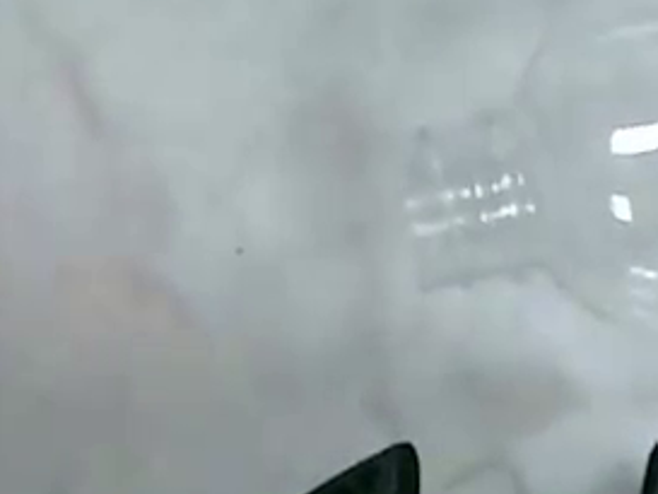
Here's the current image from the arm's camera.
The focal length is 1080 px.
The surface at (1,287) appears at a camera distance of 15.0 cm.
Taking depth into account, the surface at (425,157) and the surface at (112,381) are 5.2 cm apart.
The camera's distance to the surface at (545,237) comes out to 15.3 cm.
The camera is separated from the surface at (157,51) by 15.6 cm.
The depth of the surface at (425,157) is 15.5 cm.
The estimated depth of the surface at (87,413) from the camera is 14.8 cm.
A straight line from the surface at (157,51) to the surface at (545,237) would be 5.8 cm long.
